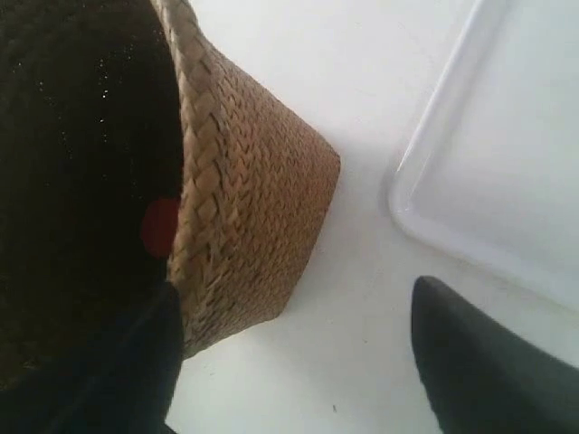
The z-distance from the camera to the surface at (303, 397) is 36.8 centimeters.
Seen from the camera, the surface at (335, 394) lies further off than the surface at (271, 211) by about 10.5 centimeters.
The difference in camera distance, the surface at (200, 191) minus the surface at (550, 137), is -16.8 centimeters.
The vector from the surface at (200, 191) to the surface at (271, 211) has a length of 10.0 centimeters.
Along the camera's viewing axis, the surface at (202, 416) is 40.2 centimeters out.
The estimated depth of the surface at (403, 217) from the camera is 35.7 centimeters.
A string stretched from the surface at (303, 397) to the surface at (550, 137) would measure 27.5 centimeters.
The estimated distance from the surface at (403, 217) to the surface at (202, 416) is 25.1 centimeters.
